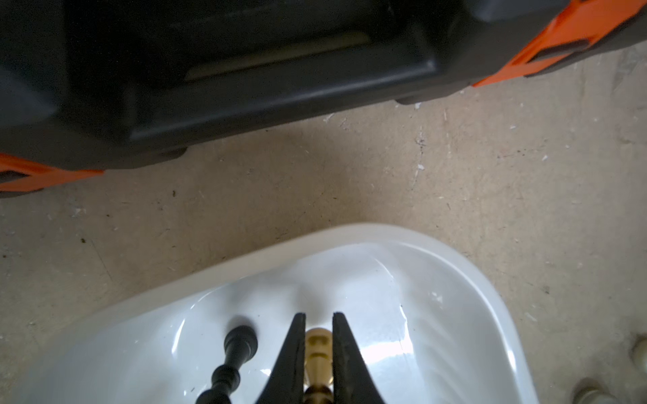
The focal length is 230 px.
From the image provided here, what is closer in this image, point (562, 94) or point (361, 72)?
point (361, 72)

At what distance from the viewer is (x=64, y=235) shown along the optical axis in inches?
5.06

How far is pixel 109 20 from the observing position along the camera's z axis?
7.4 cm

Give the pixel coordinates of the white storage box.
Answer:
[437,314]

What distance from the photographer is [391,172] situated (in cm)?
13.5

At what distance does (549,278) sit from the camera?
14.0cm

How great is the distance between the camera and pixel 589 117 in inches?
5.54

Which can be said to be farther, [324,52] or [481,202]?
[481,202]

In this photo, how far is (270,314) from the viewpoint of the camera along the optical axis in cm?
12.8

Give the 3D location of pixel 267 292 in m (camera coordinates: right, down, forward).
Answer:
(-0.030, 0.050, 0.128)

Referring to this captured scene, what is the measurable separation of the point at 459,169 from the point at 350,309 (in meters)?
0.10

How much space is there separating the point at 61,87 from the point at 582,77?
25.0cm

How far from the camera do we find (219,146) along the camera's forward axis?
0.13 meters

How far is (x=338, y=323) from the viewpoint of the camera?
0.281 feet

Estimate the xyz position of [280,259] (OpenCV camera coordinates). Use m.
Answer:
(-0.012, 0.017, 0.067)

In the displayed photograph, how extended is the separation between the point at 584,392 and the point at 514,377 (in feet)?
0.43

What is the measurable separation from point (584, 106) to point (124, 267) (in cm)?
29.1
